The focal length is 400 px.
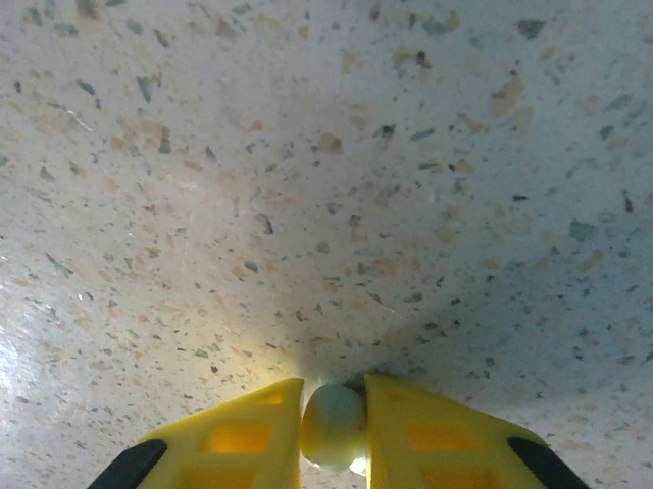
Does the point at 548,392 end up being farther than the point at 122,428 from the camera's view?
No

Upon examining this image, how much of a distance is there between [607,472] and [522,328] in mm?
53

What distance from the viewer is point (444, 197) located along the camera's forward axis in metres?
0.07

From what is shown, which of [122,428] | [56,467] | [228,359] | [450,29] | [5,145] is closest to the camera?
[450,29]

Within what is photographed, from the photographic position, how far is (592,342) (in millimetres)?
76

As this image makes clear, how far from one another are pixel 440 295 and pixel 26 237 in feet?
0.29

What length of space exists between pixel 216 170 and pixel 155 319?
0.04 meters

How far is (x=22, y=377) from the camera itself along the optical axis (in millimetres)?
116

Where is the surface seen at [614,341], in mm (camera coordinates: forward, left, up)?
(75, -54, -18)

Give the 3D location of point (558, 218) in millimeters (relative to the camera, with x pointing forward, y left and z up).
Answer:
(63, -37, 5)

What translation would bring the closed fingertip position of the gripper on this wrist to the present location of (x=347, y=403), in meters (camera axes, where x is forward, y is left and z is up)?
(-0.006, -0.003, 0.001)

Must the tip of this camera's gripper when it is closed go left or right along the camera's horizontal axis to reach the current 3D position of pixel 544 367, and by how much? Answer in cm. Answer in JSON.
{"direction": "right", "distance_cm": 4.3}

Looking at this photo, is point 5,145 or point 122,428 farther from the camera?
point 122,428

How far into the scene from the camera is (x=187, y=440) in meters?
0.06

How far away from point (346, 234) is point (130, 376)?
7.6 cm

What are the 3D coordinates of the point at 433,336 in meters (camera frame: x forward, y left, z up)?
(0.081, -0.021, -0.018)

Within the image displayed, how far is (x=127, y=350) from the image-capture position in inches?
3.97

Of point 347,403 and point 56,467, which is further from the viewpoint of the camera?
point 56,467

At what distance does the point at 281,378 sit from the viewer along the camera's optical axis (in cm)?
9.6

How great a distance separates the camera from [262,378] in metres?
0.10

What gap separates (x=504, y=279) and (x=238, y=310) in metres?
0.05

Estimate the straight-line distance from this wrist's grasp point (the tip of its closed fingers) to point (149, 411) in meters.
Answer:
0.06

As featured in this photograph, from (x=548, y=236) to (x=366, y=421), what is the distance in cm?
5.3

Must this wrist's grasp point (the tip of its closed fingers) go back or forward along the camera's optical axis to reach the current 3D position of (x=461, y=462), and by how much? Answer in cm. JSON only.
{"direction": "back", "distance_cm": 3.6}

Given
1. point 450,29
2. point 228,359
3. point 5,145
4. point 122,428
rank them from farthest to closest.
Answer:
1. point 122,428
2. point 228,359
3. point 5,145
4. point 450,29

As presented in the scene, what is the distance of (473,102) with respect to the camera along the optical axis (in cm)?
5.6

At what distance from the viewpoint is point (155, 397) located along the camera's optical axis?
11.0 centimetres
